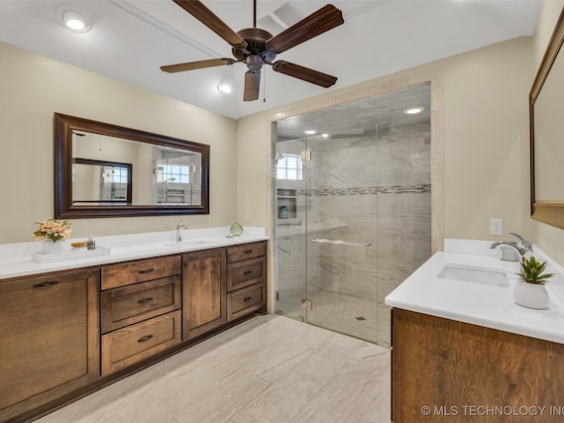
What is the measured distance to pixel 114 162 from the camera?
2647mm

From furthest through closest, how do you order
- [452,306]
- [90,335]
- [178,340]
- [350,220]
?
[350,220]
[178,340]
[90,335]
[452,306]

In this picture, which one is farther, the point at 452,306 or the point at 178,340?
the point at 178,340

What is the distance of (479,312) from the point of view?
41.1 inches

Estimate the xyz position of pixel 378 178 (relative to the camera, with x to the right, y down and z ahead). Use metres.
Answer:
(1.10, -0.38, 3.24)

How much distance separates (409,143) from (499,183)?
4.07ft

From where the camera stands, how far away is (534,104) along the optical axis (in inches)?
69.2

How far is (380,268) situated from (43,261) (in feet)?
10.3

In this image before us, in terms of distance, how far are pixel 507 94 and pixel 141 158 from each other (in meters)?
3.15

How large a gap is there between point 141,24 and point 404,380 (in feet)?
9.76

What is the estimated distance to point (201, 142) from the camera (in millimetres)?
3376

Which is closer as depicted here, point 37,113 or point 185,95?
point 37,113

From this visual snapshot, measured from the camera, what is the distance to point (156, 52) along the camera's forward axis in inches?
101

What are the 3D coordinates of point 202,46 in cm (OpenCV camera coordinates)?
(-73, -152, 262)

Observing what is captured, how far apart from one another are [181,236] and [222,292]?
2.60ft

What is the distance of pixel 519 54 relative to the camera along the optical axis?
1.99m

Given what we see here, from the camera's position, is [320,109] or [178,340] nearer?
[178,340]

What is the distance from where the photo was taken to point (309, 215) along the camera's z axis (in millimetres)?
3572

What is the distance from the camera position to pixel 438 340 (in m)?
1.10

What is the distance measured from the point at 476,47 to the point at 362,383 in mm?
2672

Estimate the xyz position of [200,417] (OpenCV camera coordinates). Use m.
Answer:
(-0.50, 1.28, 1.76)

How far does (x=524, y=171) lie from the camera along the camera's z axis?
1975 millimetres

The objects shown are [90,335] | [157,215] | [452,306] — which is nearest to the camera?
[452,306]
